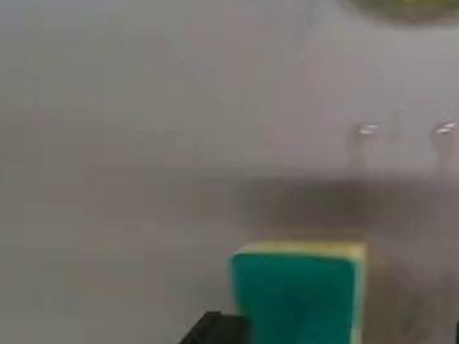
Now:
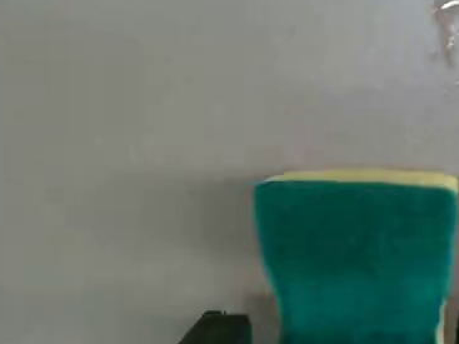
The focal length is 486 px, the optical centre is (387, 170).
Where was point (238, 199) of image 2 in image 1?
[222, 255]
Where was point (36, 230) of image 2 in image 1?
[84, 274]
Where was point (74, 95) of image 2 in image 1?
[110, 184]
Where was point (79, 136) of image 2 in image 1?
[113, 212]
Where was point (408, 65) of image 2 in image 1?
[333, 169]
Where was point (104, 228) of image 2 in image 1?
[131, 273]
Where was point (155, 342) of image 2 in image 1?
out of view
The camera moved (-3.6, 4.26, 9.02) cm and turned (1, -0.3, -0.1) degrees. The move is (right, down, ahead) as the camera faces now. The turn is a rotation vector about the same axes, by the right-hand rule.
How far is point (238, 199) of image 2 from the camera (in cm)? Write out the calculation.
In image 1: (222, 255)
Lens distortion: small
Corrected for the turn = (222, 255) rotated by (-1, 0.3, 0.1) degrees = (224, 263)
Disparity in y = 263 - 199 = 64 px
Pixels from centre = 263 - 170 = 93 px
Depth = (focal length * move down - pixels from centre * move ahead) / disparity = (486 * 4.26 - 93 * 9.02) / 64 = (2070.36 - 838.86) / 64 = 1231.5 / 64 = 19.2 cm
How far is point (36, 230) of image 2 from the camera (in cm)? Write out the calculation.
In image 1: (84, 274)
Lens distortion: too large to triangulate
Depth ~ 20.0 cm
